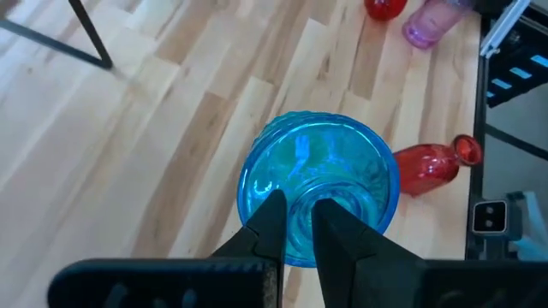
> depth of point (212,56) relative to point (22,239), how much more
A: 20.2 centimeters
B: 36.7 centimeters
C: 11.1 centimeters
C
> Can you measure point (465,247) to point (432,56)?
A: 20.3 centimeters
B: 31.6 centimeters
B
> From this vantage point, how far off is point (432,56)?
A: 102.1 centimeters
B: 47.9 centimeters
B
> Please tell me the depth of point (288,37) as seen from the camera.
A: 27.6 centimeters
B: 42.1 centimeters
B
> Tell me the distance from the viewpoint to point (465,247).
A: 20.3 centimeters
B: 70.8 centimeters
C: 37.9 centimeters
D: 132.1 centimeters
C
> What depth would a depth sensor at the camera report for point (311,101)?
A: 10.6 centimeters
B: 39.4 centimeters
C: 20.5 centimeters
D: 5.5 centimeters
B
> How far is point (440,32) from me, looking through this camera?
A: 87.7 centimeters
B: 339.5 centimeters
C: 172.6 centimeters
D: 44.6 centimeters
D
> Point (288,37) to point (440,32), how far?
A: 12.3 centimeters
B: 24.9 centimeters
B
